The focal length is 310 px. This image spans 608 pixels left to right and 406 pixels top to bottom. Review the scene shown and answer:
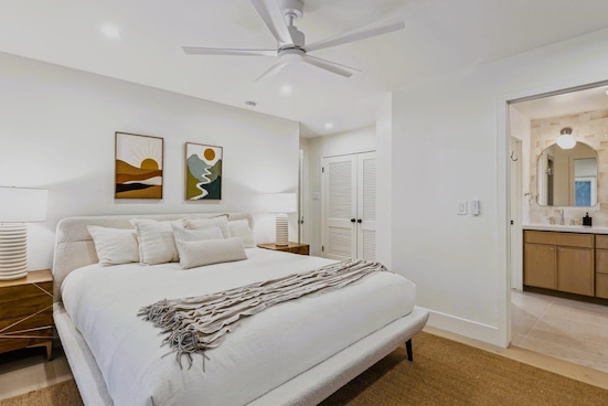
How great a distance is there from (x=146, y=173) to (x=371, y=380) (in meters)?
2.85

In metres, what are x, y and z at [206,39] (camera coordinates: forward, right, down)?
(2.36, -0.74, -1.23)

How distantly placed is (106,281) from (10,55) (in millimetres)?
2139

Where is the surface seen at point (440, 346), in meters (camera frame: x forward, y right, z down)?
(2.69, 1.16, 1.23)

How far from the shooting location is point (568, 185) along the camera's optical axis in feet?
14.6

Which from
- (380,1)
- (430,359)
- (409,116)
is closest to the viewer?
(380,1)

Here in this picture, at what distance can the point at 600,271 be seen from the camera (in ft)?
12.5

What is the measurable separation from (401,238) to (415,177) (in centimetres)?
68

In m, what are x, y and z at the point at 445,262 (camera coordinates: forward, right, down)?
(3.13, 1.38, 0.59)

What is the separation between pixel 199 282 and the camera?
199 cm

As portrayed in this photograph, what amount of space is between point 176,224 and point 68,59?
1666 mm

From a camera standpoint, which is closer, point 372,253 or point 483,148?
point 483,148

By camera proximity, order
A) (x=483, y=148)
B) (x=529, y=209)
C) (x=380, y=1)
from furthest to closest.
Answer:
(x=529, y=209)
(x=483, y=148)
(x=380, y=1)

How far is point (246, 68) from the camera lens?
9.45 feet

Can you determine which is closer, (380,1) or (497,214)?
(380,1)

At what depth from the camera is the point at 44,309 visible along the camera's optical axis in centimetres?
222

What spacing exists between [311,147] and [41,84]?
4.12m

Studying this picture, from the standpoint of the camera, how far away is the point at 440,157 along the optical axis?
3.19 metres

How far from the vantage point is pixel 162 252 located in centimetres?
267

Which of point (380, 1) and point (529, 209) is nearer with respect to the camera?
point (380, 1)

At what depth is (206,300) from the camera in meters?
1.61

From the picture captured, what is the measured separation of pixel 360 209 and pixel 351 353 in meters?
3.58

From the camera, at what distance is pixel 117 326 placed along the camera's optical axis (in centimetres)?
140
